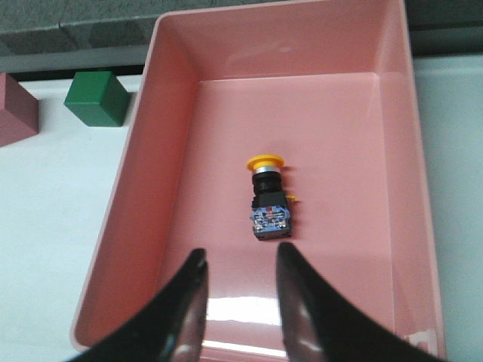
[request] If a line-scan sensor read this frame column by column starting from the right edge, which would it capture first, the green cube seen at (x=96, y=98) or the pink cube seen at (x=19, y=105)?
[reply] the green cube
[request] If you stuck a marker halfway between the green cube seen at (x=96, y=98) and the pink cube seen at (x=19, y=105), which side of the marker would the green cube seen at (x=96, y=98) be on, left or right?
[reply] right
